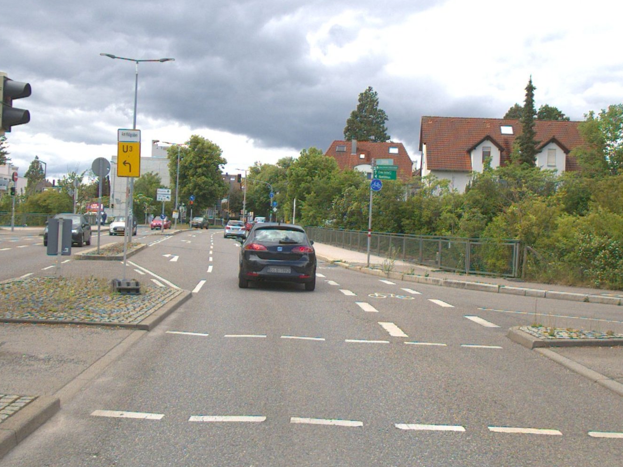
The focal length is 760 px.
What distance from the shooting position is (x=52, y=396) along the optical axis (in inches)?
241

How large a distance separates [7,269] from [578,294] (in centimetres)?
1410

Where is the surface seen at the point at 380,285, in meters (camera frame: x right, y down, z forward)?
(1.82, 1.31, 20.12)

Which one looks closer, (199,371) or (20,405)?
(20,405)

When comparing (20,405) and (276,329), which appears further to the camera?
(276,329)

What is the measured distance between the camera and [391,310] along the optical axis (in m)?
13.7

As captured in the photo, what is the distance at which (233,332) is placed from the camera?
10301 millimetres

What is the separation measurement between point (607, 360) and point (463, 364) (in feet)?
6.00

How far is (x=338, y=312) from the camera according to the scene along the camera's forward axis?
13.1 meters

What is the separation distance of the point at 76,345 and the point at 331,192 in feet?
182

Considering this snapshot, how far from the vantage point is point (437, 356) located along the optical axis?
29.8ft

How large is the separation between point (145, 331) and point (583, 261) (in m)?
14.2

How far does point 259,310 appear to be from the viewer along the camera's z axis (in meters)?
12.7

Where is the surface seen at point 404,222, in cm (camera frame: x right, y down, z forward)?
(721, -79, 5912)

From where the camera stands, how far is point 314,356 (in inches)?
341

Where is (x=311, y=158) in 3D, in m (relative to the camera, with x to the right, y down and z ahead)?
(0.06, -6.60, 69.97)

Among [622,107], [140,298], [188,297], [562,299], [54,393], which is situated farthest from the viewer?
[622,107]

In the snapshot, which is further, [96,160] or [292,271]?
[96,160]

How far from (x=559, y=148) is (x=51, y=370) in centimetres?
6308

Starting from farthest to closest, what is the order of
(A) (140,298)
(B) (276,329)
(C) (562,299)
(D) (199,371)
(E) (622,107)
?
(E) (622,107) > (C) (562,299) > (A) (140,298) > (B) (276,329) > (D) (199,371)

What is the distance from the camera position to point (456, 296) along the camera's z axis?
57.7 ft

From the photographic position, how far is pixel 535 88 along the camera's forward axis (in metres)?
57.9

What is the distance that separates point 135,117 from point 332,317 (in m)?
25.0
